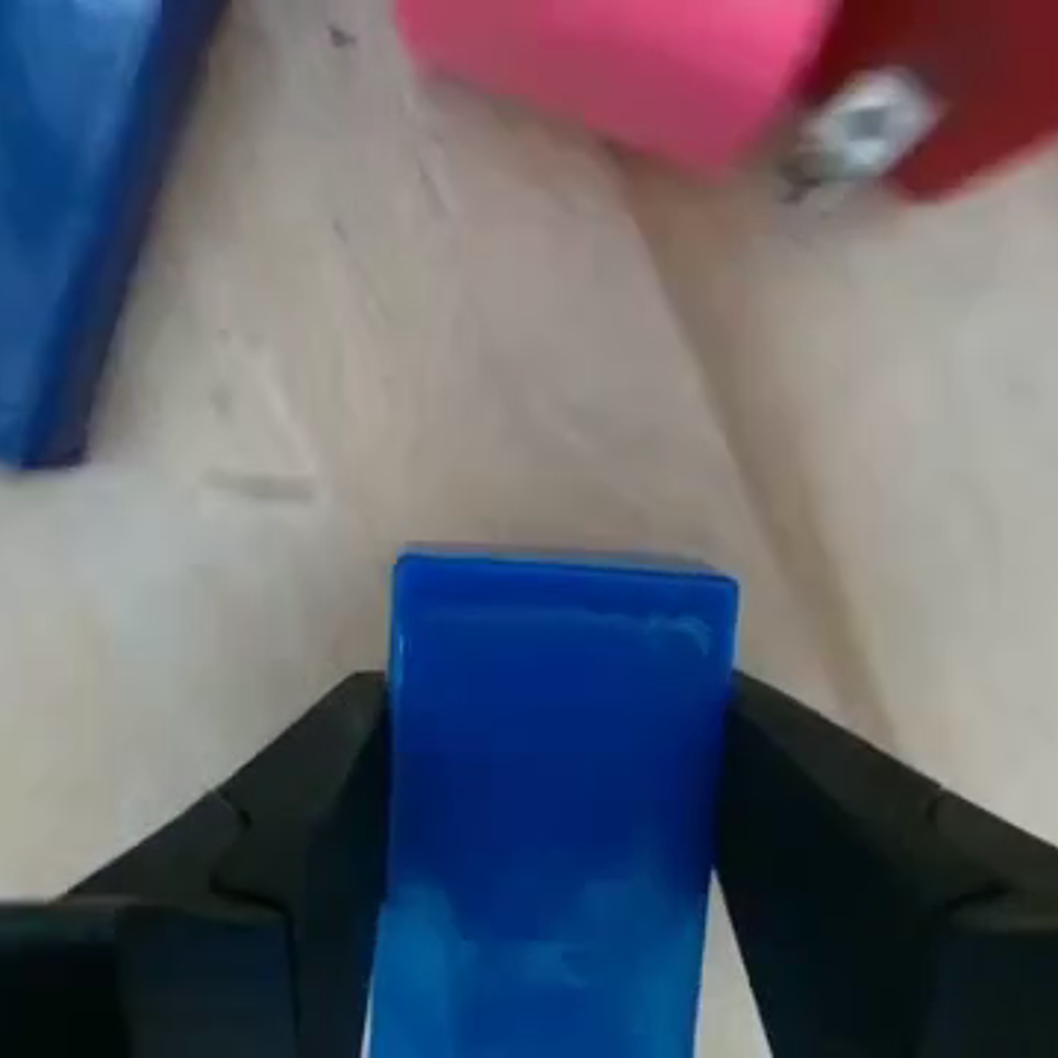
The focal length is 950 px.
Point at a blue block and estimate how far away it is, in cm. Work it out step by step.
Pixel: (556, 650)
Edge pixels: (391, 803), (711, 819)
Apparent span = sqrt((711 - 391)^2 + (819 - 803)^2) = 320 px
True span: about 3.2 cm
Distance = focal length * true span / apparent span = 950 * 3.2 / 320 = 9.5 cm
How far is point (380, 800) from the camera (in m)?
0.09
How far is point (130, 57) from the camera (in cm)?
9.8
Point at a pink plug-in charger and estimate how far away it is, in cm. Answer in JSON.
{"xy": [668, 72], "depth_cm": 8.8}
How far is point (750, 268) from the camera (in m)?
0.12
